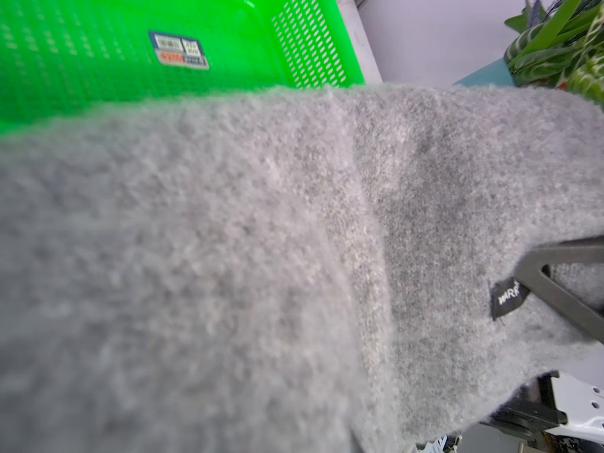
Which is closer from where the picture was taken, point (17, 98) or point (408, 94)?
point (408, 94)

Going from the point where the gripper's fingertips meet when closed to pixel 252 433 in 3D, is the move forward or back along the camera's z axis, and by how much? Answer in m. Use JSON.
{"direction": "back", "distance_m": 0.037}

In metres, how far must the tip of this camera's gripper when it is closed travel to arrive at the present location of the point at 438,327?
0.080

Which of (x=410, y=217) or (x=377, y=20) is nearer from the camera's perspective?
(x=410, y=217)

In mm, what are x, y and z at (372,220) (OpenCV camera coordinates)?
(32, -3, 115)

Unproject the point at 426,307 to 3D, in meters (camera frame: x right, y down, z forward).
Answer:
(0.064, 0.039, 0.130)

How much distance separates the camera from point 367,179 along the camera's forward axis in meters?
0.118

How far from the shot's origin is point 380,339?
114 millimetres

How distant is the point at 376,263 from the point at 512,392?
0.429 ft

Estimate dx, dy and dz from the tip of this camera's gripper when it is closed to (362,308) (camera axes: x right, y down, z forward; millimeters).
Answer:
(26, -17, 13)

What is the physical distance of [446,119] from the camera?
12.5cm

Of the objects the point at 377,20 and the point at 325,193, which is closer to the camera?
the point at 325,193

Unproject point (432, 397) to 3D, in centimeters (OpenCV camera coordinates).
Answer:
(7.0, 8.5, 13.6)

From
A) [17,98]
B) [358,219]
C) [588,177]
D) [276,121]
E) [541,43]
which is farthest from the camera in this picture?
[541,43]

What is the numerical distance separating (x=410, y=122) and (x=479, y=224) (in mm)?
61

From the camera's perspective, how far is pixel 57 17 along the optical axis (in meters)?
0.214

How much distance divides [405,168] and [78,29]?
0.986ft

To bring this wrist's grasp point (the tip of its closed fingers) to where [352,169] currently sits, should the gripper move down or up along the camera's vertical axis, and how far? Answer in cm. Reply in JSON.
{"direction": "up", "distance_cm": 7.2}

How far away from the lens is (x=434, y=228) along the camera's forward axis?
129 millimetres

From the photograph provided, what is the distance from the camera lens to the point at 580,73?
0.262 meters

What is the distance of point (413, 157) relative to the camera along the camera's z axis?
0.126 m

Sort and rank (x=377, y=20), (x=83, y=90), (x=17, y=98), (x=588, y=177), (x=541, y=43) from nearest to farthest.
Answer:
(x=588, y=177) → (x=17, y=98) → (x=83, y=90) → (x=541, y=43) → (x=377, y=20)

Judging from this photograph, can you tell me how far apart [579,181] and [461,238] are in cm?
7.0

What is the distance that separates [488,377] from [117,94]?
1.131 feet

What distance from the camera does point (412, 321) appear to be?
12.9 cm

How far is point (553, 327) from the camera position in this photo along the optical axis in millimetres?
146

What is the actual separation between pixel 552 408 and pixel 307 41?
1.740 ft
